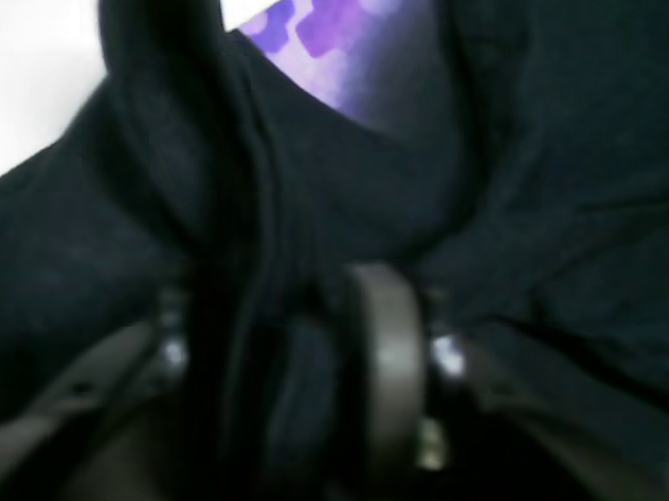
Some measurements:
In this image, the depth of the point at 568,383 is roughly 6 inches.
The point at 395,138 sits 6 inches from the camera.
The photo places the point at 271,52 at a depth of 6 inches.
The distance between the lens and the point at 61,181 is 5 inches.
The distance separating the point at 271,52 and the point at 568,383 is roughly 5 inches.
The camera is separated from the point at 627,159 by 6 inches.
